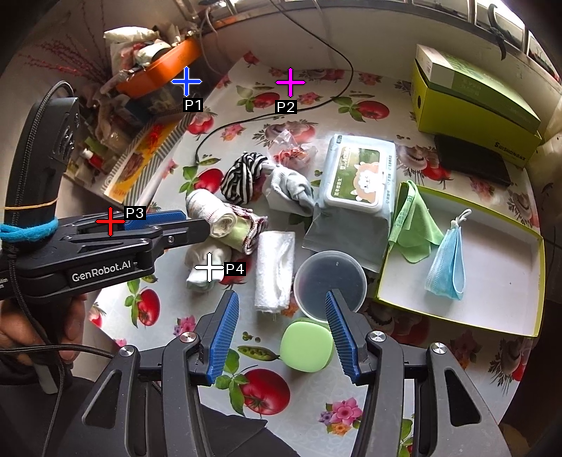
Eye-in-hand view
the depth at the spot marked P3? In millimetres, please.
~139 millimetres

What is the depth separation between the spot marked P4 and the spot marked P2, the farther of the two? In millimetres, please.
~172 millimetres

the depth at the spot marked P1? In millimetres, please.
~483 millimetres

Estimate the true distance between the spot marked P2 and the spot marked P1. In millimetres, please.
~325 millimetres

